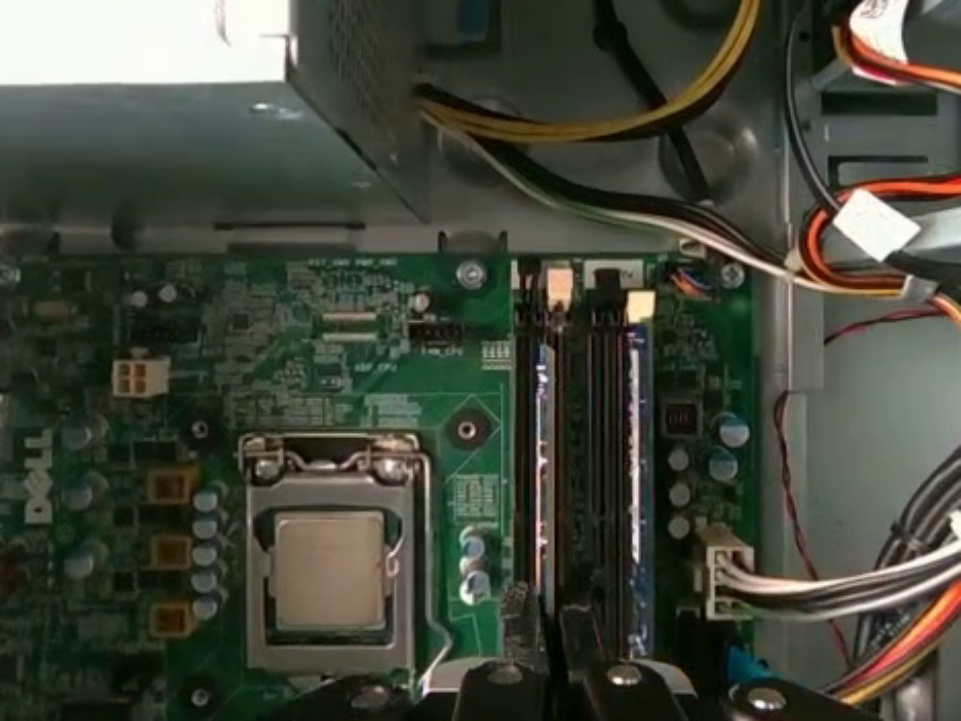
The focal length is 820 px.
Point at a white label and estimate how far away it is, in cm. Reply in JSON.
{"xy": [867, 222], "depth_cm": 16.1}
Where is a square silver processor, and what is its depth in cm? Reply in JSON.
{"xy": [329, 555], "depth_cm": 22.1}
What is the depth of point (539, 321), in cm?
21.8
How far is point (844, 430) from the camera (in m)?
0.240
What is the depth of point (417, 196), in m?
0.210
